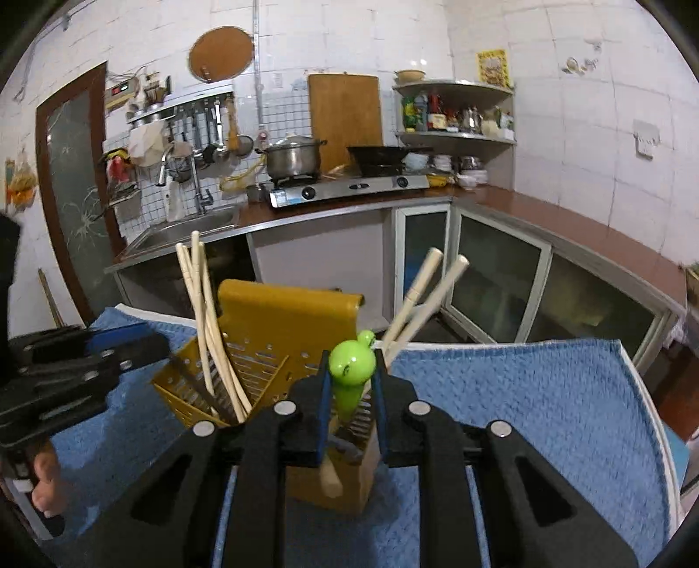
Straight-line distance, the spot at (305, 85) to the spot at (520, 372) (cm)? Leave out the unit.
157.3
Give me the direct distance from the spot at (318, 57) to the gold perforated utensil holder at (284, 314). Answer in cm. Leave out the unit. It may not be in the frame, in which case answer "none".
161.2
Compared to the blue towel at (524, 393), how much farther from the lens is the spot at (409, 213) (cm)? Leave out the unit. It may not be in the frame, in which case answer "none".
85.5
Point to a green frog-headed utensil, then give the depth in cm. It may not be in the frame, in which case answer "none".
(349, 355), 10.6 centimeters
